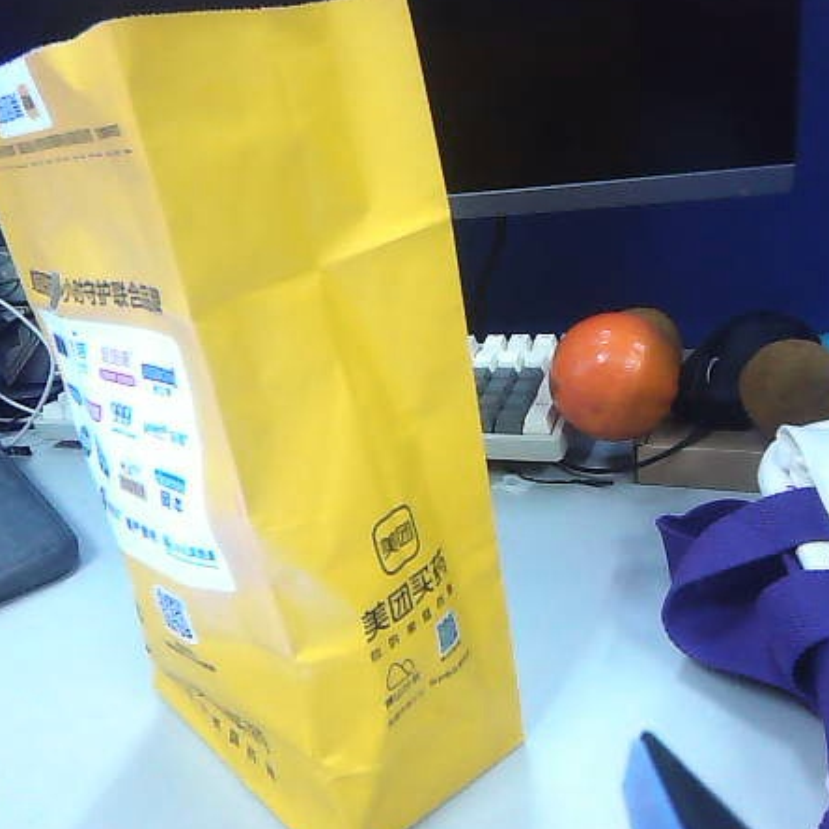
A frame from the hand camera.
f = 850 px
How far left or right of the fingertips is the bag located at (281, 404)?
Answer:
Left: 0.023 meters
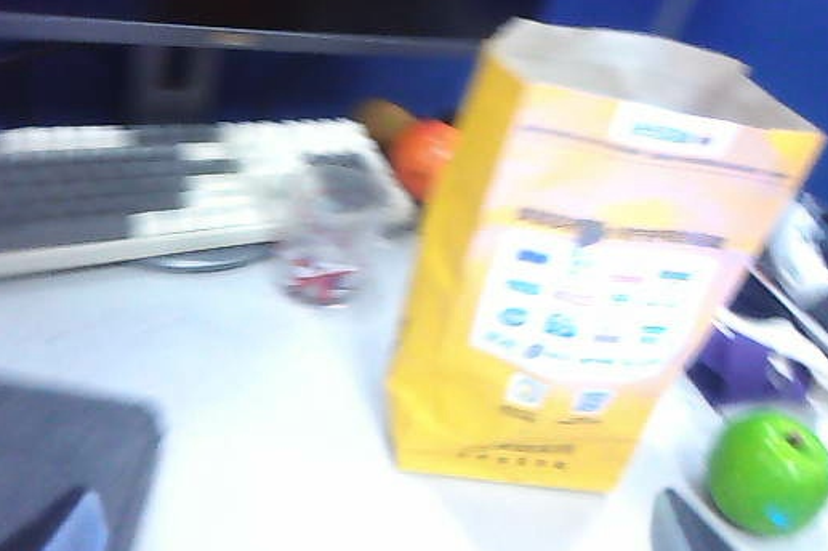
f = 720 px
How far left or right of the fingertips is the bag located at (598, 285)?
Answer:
Right: 0.087 meters
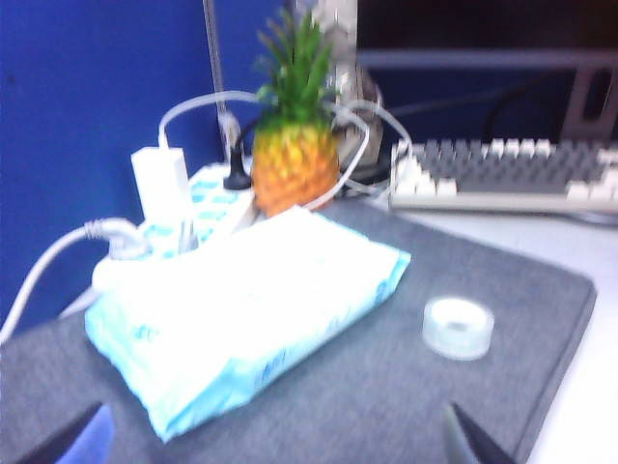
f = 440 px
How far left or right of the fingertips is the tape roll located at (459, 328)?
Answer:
Right: 0.106 meters
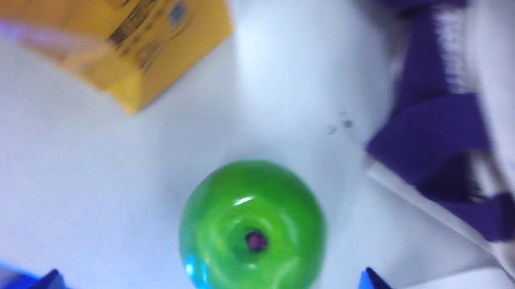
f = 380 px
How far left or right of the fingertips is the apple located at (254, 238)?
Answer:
Right: 0.010 meters
